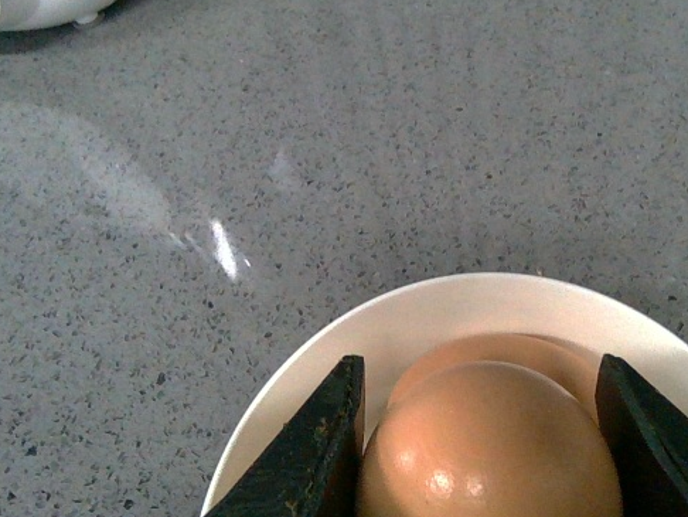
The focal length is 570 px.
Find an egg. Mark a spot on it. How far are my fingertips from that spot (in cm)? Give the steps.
Where the fingertips would meet: pixel (468, 377), depth ≈ 10.0 cm
Egg: pixel (487, 483), depth ≈ 7.2 cm
Ahead = object depth - fingertip depth = 7.2 - 10.0 = -2.8 cm
Right of the fingertips ≈ 0.0 cm
Down from the fingertips ≈ 0.7 cm
Total distance = √(ahead² + right² + down²) = √((-2.8)² + 0.0² + 0.7²) = 2.9 cm
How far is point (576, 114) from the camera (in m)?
0.238
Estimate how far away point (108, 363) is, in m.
0.191
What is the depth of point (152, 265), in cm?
21.5
